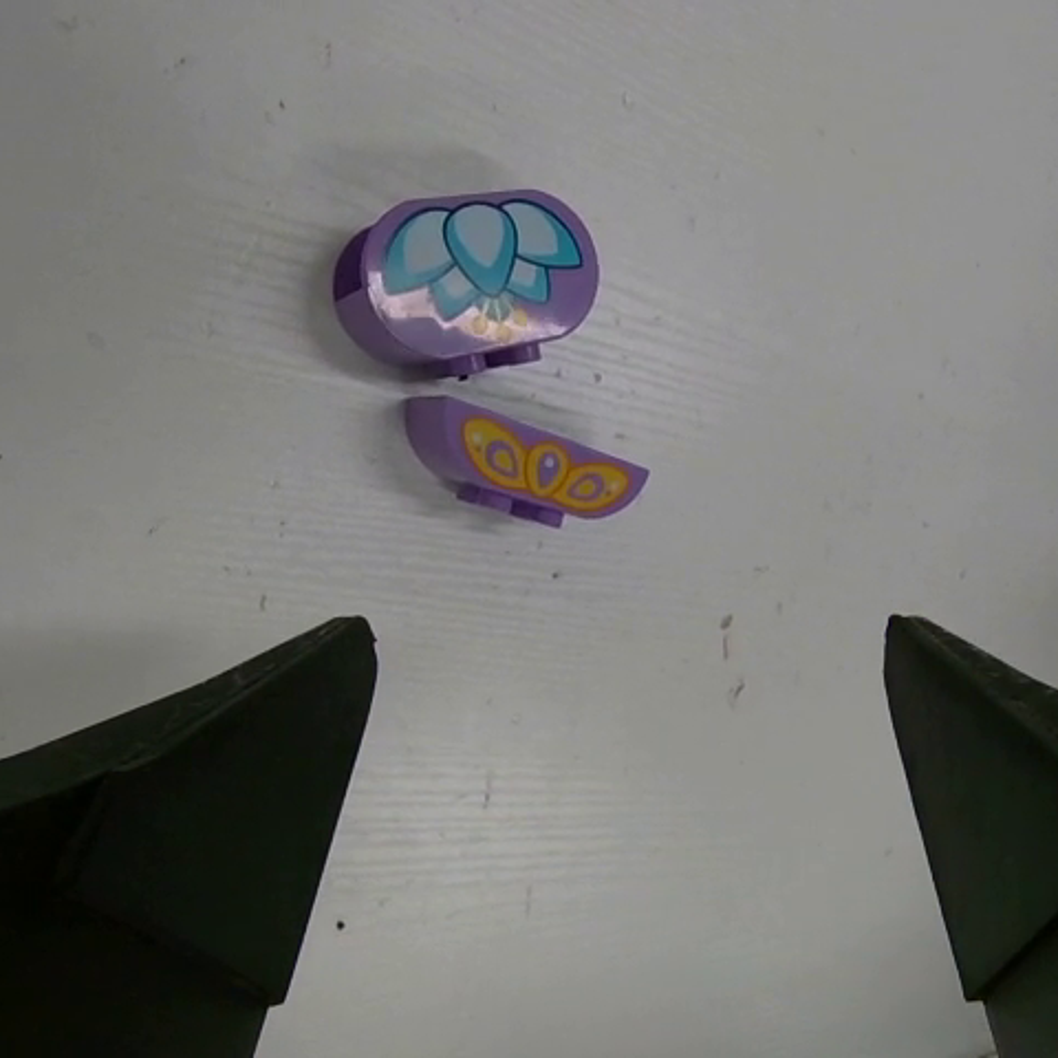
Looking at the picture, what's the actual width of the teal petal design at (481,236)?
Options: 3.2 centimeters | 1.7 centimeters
1.7 centimeters
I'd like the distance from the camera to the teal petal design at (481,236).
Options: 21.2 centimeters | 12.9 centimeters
21.2 centimeters
